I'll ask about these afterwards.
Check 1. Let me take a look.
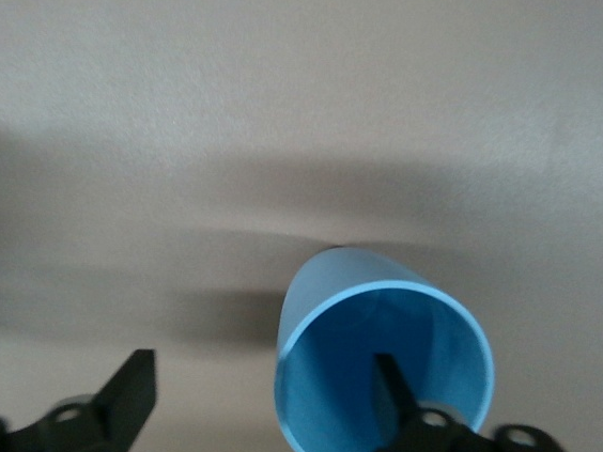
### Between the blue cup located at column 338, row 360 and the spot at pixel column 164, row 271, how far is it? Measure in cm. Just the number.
11.1

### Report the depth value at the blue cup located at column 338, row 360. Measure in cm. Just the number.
23.0

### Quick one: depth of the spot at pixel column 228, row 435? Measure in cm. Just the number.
26.0

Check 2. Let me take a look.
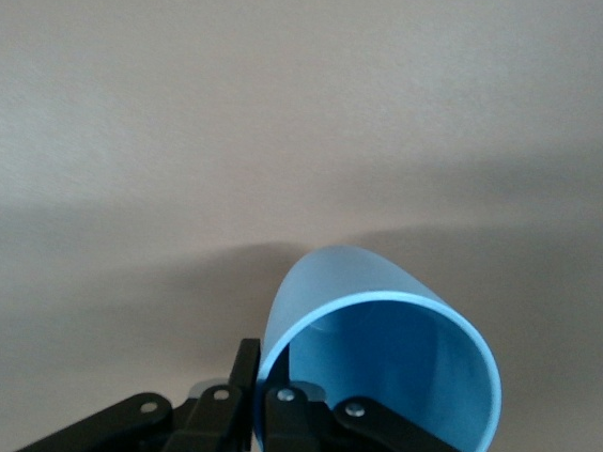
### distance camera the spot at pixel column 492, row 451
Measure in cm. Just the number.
31.3

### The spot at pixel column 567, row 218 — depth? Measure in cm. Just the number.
28.7

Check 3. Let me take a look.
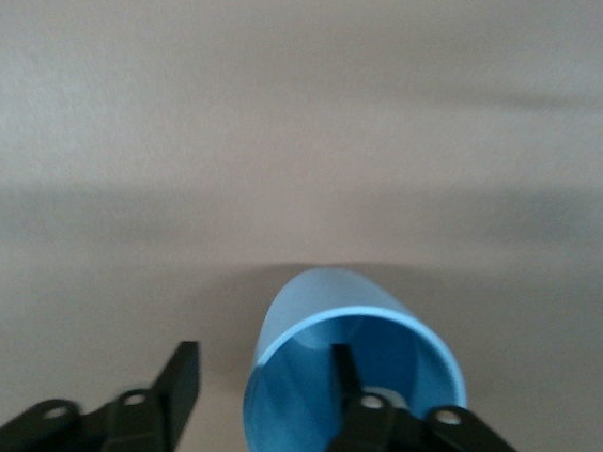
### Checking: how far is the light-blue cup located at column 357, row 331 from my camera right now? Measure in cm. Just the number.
23.7

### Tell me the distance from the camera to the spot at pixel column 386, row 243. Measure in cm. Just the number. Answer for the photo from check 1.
24.6

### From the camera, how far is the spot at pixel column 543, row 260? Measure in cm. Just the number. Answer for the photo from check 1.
25.5

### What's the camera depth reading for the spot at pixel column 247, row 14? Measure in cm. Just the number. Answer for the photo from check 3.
21.6

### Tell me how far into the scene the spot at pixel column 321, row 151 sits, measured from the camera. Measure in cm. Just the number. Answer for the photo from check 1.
23.3

